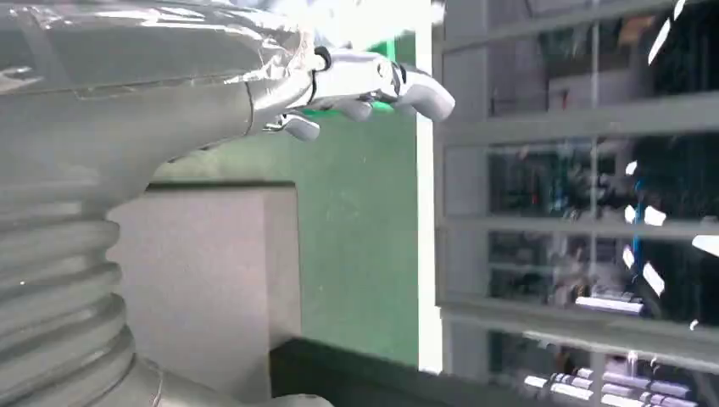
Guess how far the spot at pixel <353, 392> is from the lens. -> Roughly 9.7 inches
